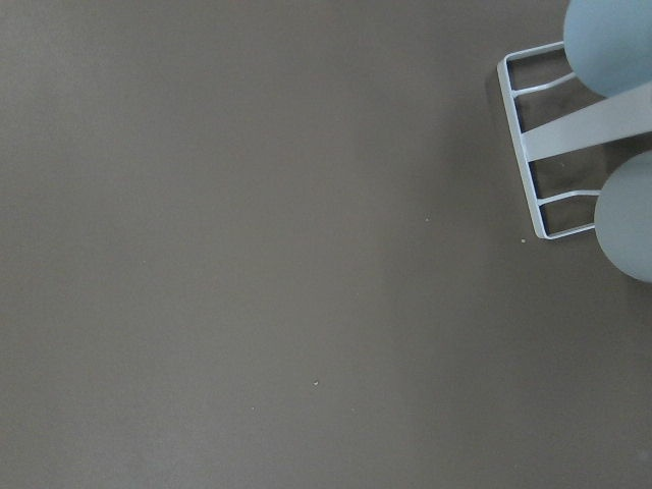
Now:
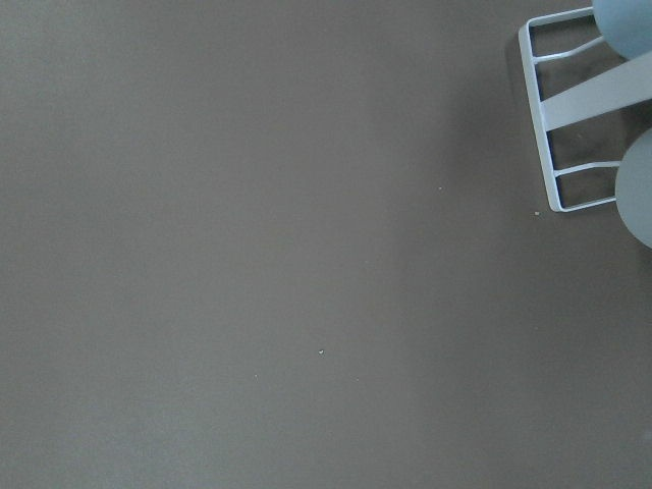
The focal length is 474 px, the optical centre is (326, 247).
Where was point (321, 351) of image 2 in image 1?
[316, 383]
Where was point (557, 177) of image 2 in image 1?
[541, 206]
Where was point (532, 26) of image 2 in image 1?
[509, 61]
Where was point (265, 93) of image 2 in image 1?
[253, 133]
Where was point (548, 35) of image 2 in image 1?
[526, 67]
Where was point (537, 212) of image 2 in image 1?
[523, 239]
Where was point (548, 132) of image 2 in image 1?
[530, 163]
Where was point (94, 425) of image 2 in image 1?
[95, 461]
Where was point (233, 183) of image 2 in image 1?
[225, 221]
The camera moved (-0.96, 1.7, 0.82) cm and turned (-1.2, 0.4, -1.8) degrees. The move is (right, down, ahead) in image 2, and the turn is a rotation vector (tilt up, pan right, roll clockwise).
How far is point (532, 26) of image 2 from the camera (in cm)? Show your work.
Same point in image 1: (509, 61)
Lens distortion: small
Corrected for the turn = (509, 61) rotated by (1.2, -0.4, 1.8) degrees = (513, 56)
Parallax in y = 56 - 26 = 30 px
Pixels from centre = 56 - 247 = -191 px
Depth = (focal length * move down - pixels from centre * move ahead) / parallax = (474 * 1.7 - (-191) * 0.82) / 30 = (805.8 - (-156.62)) / 30 = 962.42 / 30 = 32.1 cm
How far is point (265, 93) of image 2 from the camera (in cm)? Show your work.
Same point in image 1: (253, 133)
Lens distortion: small
Corrected for the turn = (253, 133) rotated by (1.2, -0.4, 1.8) degrees = (253, 120)
Parallax in y = 120 - 93 = 27 px
Pixels from centre = 120 - 247 = -127 px
Depth = (focal length * move down - pixels from centre * move ahead) / parallax = (474 * 1.7 - (-127) * 0.82) / 27 = (805.8 - (-104.14)) / 27 = 909.94 / 27 = 33.7 cm
